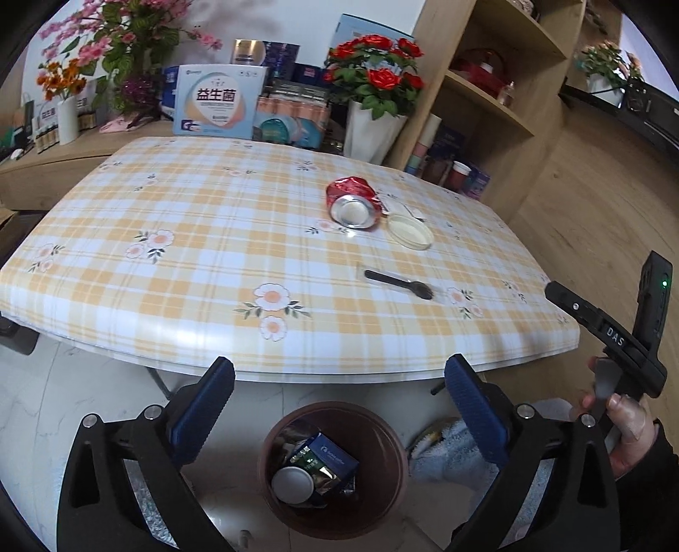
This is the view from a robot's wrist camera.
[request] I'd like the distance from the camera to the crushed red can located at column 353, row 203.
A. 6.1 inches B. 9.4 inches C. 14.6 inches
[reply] C. 14.6 inches
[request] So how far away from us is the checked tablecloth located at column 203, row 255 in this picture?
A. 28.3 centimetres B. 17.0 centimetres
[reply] A. 28.3 centimetres
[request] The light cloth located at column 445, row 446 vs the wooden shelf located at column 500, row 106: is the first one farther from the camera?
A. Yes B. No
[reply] B. No
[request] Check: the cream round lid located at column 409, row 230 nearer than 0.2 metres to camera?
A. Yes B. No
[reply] B. No
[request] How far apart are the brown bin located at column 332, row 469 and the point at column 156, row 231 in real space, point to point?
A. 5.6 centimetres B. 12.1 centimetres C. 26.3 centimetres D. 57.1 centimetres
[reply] D. 57.1 centimetres
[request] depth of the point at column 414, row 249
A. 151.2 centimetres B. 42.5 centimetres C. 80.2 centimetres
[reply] B. 42.5 centimetres
